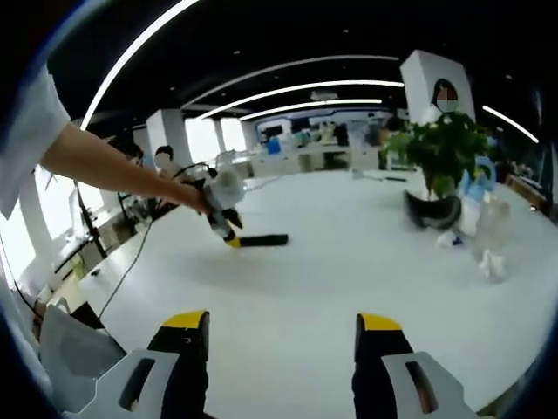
What is the depth value of the spot at pixel [317, 279] in metres?

From the lens, the spot at pixel [317, 279] is about 0.31 m away.

Would the spot at pixel [415, 268] be farther from the viewpoint than the spot at pixel [150, 110]?

no

Would you say the spot at pixel [251, 129] is behind the spot at pixel [300, 350], depth-wise, from the camera's view?

yes

In the actual world, the spot at pixel [234, 161] is how far from the spot at pixel [244, 79] in metres?

From the spot at pixel [234, 161] to the spot at pixel [244, 79] it is 1.95 m.

Measure how far the spot at pixel [317, 279] and the spot at pixel [300, 350] are from each other. (in metres)

A string stretched from the spot at pixel [317, 279] to the spot at pixel [300, 350] would measure 0.14 m.

Looking at this photo, what's the depth of the spot at pixel [244, 79] in metres?

The spot at pixel [244, 79] is at a depth of 2.88 m.

Is the spot at pixel [234, 161] more distant from the camera than 2 m?

yes

